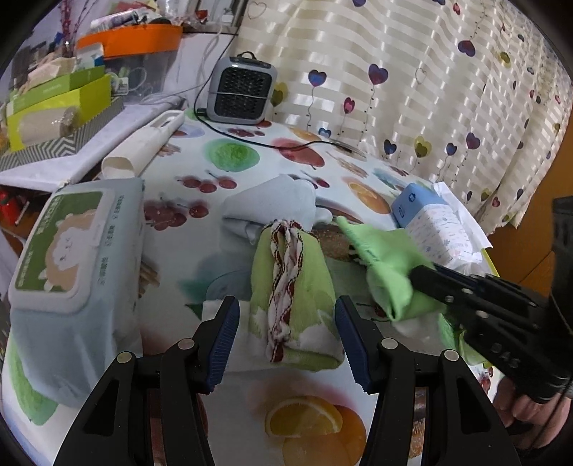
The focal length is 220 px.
> Could you check if the white tube at 143,147 is closer to the camera than 100 millimeters?
A: Yes
B: No
B
> What is the distance between the camera and the grey heater at 244,90?
A: 320 millimeters
B: 185 millimeters
A
> What's the camera depth reading for the pale blue cloth at 272,208?
A: 182 millimeters
B: 458 millimeters
C: 289 millimeters
A
> which is deeper the spot at pixel 410,260 or the spot at pixel 123,217
A: the spot at pixel 123,217
B: the spot at pixel 410,260
B
> I need the actual distance from the grey heater at 244,90 to the pale blue cloth at 272,208, not the on-screen one.
A: 288 millimeters
B: 167 millimeters
A
> What's the distance to the spot at pixel 175,267 from the camera position?
A: 25 millimeters
B: 86 millimeters
C: 47 millimeters
D: 160 millimeters
D
> Which is the more faraway one, the spot at pixel 331,96 or the spot at pixel 403,132?
A: the spot at pixel 331,96
B: the spot at pixel 403,132
B
